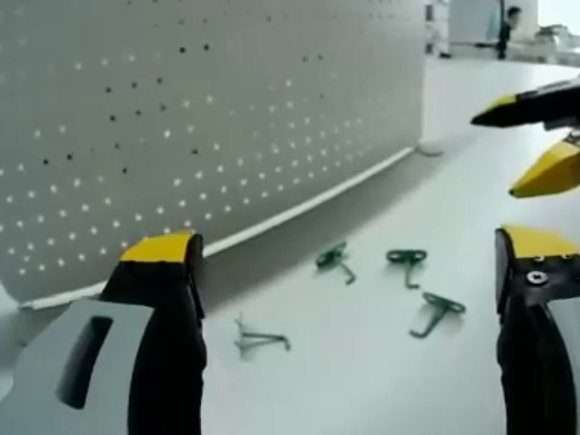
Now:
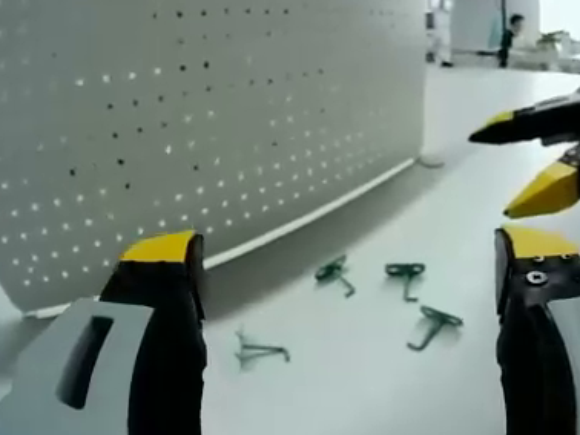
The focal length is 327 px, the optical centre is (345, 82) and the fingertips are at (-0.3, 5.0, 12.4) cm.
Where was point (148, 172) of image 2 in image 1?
[146, 156]
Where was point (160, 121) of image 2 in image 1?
[159, 104]
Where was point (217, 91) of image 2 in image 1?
[216, 74]
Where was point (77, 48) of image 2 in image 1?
[75, 30]
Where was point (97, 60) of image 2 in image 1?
[95, 44]
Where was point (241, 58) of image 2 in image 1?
[241, 42]
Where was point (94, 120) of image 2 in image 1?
[92, 103]
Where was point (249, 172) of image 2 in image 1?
[248, 157]
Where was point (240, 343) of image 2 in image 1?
[239, 331]
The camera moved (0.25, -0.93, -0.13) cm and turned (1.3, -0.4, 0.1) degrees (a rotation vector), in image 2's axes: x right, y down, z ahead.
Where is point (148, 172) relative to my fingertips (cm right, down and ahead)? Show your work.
In image 1: (146, 156)
Lens distortion: too large to triangulate
Depth by eye ≈ 26.5 cm
Right of the camera ≈ -19.0 cm
Down from the camera ≈ 8.7 cm
From the fingertips = (right, down, depth) − fingertips = (-19.0, 8.7, 26.5) − (-0.3, 5.0, 12.4) = (-18.7, 3.7, 14.1) cm
Between the fingers? no
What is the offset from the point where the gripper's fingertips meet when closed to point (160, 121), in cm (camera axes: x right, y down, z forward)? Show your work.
In image 1: (159, 104)
Lens distortion: too large to triangulate
Depth by eye ≈ 27.3 cm
Right of the camera ≈ -17.6 cm
Down from the camera ≈ 3.7 cm
From the fingertips = (right, down, depth) − fingertips = (-17.6, 3.7, 27.3) − (-0.3, 5.0, 12.4) = (-17.3, -1.3, 14.9) cm
Between the fingers? no
